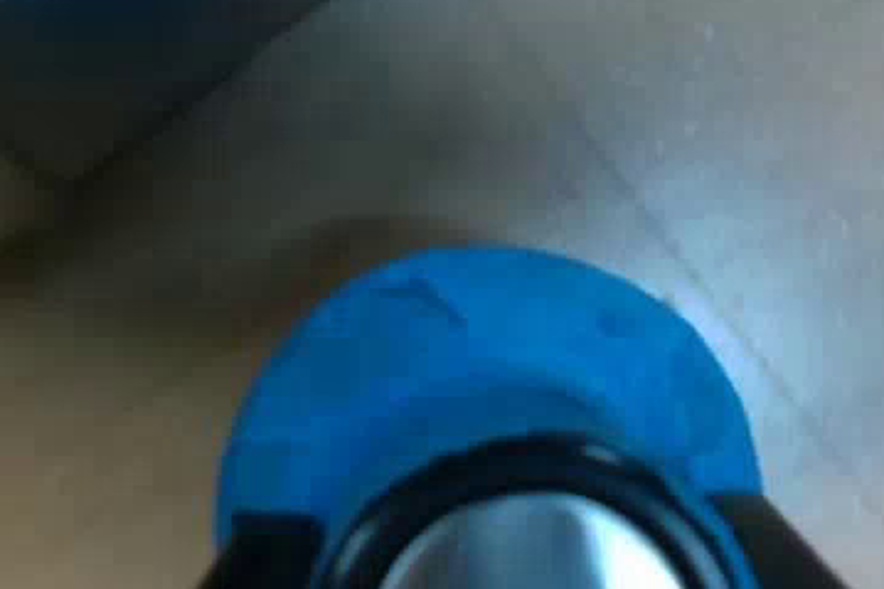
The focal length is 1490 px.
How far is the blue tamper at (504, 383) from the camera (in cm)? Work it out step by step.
Real span ≈ 4.3 cm
Opposite edges: (236, 422), (713, 354)
Span in pixels = sqrt((713 - 236)^2 + (422 - 354)^2) = 482 px
Distance = focal length * real span / span in pixels = 1490 * 4.3 / 482 = 13.3 cm
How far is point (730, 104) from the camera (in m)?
0.17
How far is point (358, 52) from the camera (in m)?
0.17
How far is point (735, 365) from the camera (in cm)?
17.4
